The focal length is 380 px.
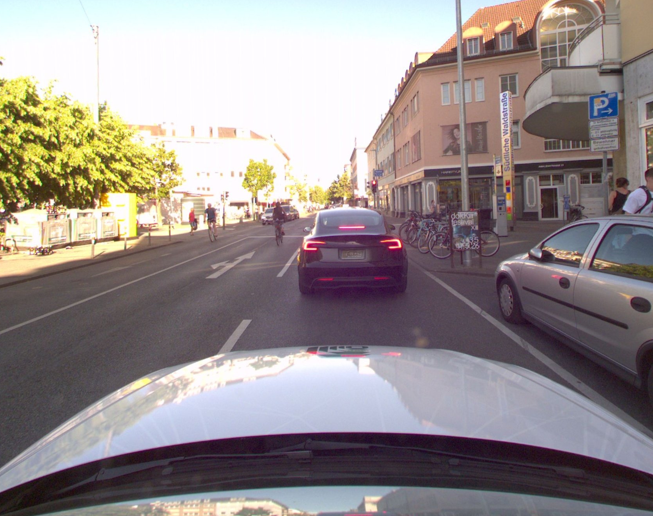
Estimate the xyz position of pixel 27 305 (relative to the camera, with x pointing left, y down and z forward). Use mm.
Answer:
(5141, 768, 6795)

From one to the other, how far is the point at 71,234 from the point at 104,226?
6.37ft

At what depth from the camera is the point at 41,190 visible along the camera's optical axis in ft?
54.1

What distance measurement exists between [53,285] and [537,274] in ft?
32.2

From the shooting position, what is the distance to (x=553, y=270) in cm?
372

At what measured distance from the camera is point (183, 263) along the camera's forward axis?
440 inches

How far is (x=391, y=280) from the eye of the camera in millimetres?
5902

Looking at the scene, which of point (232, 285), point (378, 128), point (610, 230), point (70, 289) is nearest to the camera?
point (610, 230)

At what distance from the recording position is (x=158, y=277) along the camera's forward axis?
8.81m

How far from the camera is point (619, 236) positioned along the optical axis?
9.88 ft

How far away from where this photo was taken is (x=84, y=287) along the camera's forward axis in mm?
8177

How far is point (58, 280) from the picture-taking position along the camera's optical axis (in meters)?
9.48

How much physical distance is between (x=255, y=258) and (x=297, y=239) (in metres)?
6.15

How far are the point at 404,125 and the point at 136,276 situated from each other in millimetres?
29107

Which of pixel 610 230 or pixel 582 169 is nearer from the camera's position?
pixel 610 230

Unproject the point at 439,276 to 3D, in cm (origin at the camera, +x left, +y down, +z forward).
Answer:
(-231, 34, 778)

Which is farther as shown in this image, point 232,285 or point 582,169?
point 582,169

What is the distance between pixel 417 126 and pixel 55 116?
22.6m

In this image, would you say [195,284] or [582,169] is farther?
[582,169]

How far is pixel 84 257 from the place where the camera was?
1351cm

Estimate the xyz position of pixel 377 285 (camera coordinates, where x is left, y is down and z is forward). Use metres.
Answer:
(-0.79, 0.39, 5.86)

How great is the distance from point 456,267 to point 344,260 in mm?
3768

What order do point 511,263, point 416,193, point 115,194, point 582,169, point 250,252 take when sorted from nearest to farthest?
point 511,263 < point 250,252 < point 115,194 < point 582,169 < point 416,193
